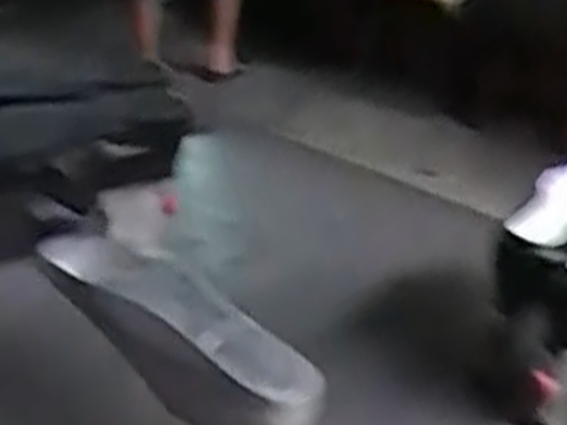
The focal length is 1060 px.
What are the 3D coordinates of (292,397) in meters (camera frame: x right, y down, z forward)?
(0.007, 0.141, 0.799)

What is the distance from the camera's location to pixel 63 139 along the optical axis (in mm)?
1128

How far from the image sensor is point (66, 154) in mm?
1128

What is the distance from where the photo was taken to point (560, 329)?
1061 millimetres

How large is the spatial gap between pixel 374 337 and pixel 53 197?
39.5cm

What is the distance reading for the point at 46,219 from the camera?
118.0cm

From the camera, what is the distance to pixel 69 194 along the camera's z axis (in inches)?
45.21

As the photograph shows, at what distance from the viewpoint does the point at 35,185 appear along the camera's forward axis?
3.648ft

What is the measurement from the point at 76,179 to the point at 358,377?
0.388m

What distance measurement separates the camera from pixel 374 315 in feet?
4.019

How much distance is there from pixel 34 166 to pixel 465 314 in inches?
19.79

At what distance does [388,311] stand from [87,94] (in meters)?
0.427

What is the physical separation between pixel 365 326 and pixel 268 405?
0.429 metres

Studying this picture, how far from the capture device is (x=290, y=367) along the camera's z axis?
0.815 metres

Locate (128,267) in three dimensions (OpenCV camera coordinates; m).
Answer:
(-0.132, 0.046, 0.892)

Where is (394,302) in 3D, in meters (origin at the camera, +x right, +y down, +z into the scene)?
(0.128, 0.104, 1.225)

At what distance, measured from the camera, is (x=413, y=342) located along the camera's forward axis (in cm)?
120.9
